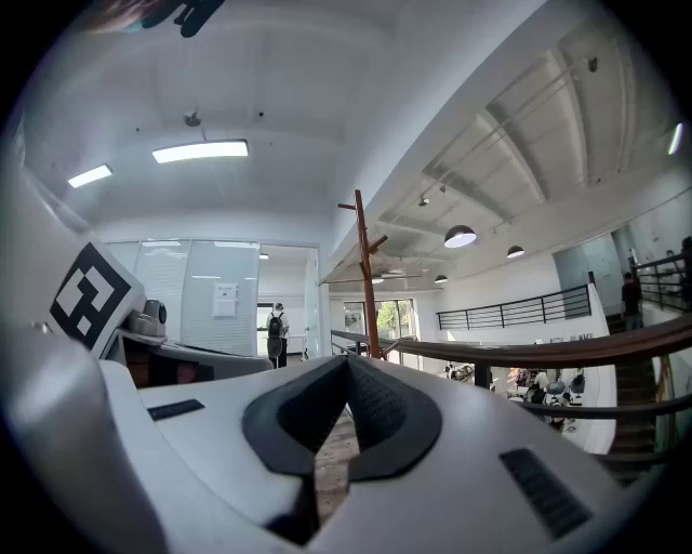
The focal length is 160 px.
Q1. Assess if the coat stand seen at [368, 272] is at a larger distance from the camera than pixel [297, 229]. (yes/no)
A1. No

